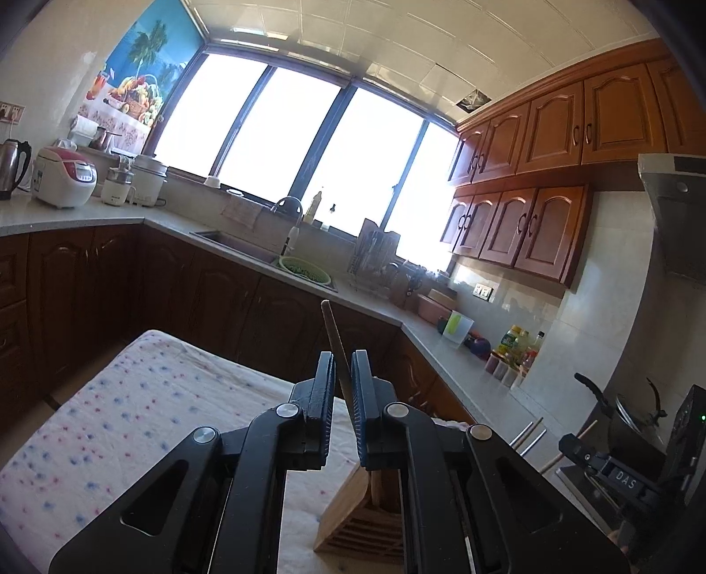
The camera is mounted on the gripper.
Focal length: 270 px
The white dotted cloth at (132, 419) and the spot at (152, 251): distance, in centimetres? 116.3
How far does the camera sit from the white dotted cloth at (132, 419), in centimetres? 24.7
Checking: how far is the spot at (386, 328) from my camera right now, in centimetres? 132.3
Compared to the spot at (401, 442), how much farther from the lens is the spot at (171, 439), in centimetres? 19.3
